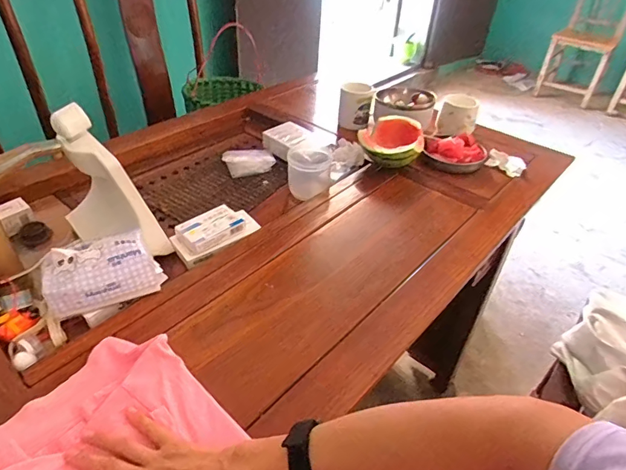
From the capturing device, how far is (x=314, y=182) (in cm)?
89.8

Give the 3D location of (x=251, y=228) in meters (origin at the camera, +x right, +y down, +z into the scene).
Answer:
(-0.108, -0.011, 0.775)

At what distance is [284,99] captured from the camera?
1.243 m

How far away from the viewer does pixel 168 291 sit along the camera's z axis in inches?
25.27

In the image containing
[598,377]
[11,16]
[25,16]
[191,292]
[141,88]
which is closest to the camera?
[191,292]

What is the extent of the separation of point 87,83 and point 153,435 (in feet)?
4.151

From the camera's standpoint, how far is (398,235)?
2.511 feet

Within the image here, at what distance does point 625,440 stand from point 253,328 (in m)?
0.428

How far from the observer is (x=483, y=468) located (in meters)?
0.337

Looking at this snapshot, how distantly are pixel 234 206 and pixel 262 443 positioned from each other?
53.8 cm

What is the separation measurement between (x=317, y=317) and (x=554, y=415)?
1.116ft

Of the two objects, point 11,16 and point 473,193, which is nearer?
point 473,193

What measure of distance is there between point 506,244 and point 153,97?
4.150ft

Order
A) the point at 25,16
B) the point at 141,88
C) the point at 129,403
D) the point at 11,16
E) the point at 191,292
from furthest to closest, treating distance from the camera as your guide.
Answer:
the point at 141,88 → the point at 25,16 → the point at 11,16 → the point at 191,292 → the point at 129,403

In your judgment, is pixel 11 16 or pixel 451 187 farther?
pixel 11 16

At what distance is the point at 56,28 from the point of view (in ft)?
4.282

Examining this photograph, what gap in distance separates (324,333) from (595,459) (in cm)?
36.4

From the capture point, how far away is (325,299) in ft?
2.126

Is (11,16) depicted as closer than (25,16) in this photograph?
Yes

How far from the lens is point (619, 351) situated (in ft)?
2.921

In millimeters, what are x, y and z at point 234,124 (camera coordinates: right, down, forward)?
(-210, -295, 1176)

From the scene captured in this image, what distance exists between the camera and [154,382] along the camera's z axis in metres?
0.509

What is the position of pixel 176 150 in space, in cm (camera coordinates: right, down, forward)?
(-32.8, -20.2, 105.9)
